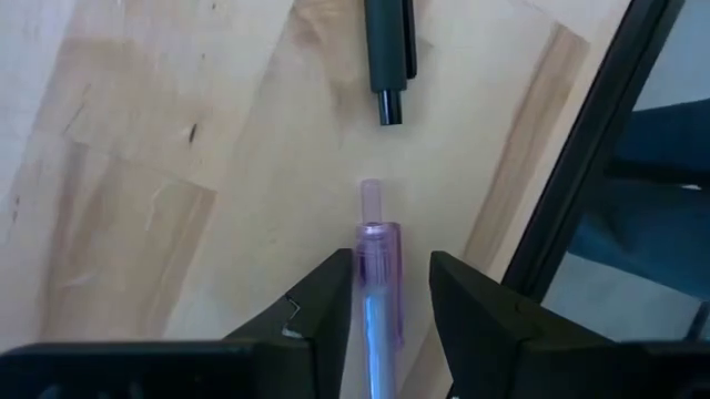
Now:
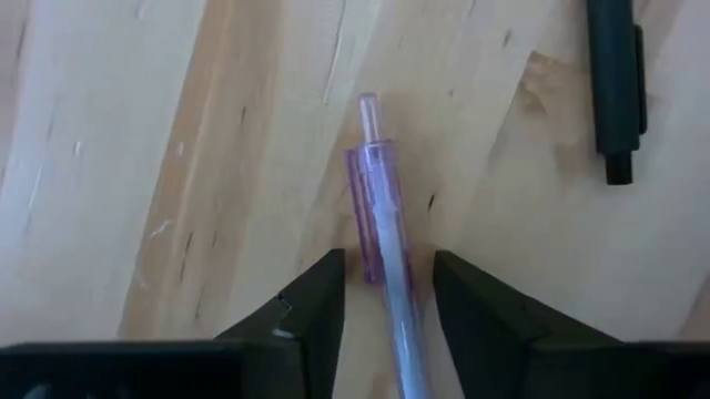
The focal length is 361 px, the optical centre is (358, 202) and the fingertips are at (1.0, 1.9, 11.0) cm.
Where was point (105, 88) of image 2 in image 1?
out of view
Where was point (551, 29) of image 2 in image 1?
out of view
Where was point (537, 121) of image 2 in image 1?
[312, 53]
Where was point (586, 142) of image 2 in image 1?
[363, 80]
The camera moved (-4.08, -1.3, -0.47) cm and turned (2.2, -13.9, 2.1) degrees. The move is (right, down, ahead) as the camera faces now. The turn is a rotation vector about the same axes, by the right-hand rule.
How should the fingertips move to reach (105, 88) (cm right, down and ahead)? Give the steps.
Match in image 1: out of view, so can't triangulate
Estimated depth: about 10.0 cm
Right of the camera = (x - centre x) * depth / focal length = (105 - 358) * 10.0 / 361 = -7.0 cm
Down from the camera = (y - centre y) * depth / focal length = (88 - 202) * 10.0 / 361 = -3.2 cm
Offset = (right, down, depth) - fingertips = (-7.0, -3.2, 10.0) - (1.0, 1.9, 11.0) = (-8.0, -5.1, -1.0) cm
Between the fingers? no
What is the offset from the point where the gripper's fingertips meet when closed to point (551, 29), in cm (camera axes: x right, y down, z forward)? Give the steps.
Match in image 1: out of view, so can't triangulate
Estimated depth: about 9.6 cm
Right of the camera = (x - centre x) * depth / focal length = (551 - 358) * 9.6 / 361 = 5.1 cm
Down from the camera = (y - centre y) * depth / focal length = (29 - 202) * 9.6 / 361 = -4.6 cm
Offset = (right, down, depth) - fingertips = (5.1, -4.6, 9.6) - (1.0, 1.9, 11.0) = (4.1, -6.5, -1.4) cm
Between the fingers? no
